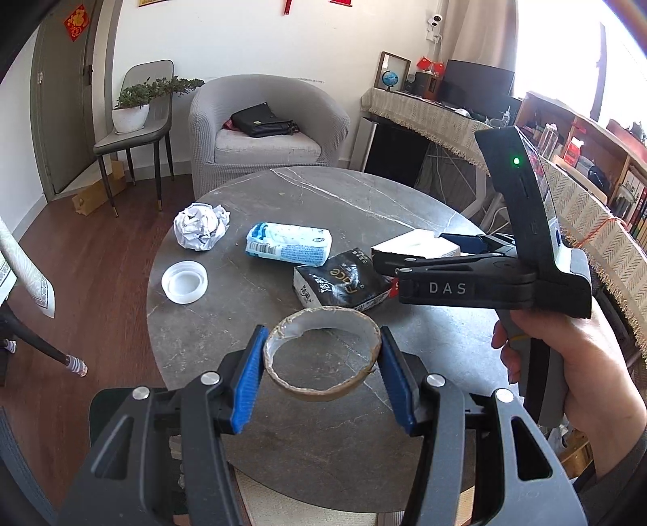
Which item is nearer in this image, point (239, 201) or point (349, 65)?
point (239, 201)

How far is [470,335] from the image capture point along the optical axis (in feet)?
0.670

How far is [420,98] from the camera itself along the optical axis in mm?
1012

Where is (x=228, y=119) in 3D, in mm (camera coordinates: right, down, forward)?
(-514, -825, 1129)

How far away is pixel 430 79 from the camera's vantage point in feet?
3.999

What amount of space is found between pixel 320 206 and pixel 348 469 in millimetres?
291

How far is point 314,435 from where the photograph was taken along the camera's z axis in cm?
12.7

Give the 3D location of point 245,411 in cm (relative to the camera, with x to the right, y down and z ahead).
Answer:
(-2.5, 4.8, 7.1)

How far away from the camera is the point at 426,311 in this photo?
0.715ft

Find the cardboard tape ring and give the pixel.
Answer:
(322,354)

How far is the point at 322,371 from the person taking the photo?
0.162 metres

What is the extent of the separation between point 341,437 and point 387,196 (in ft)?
1.168

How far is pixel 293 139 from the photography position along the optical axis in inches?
42.09

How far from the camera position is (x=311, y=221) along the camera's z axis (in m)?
0.292

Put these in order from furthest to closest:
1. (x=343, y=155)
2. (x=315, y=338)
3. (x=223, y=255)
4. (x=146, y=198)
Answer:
1. (x=343, y=155)
2. (x=146, y=198)
3. (x=223, y=255)
4. (x=315, y=338)

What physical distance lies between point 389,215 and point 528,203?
0.252 m

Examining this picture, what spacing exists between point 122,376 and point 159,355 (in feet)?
2.168

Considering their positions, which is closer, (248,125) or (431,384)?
(431,384)
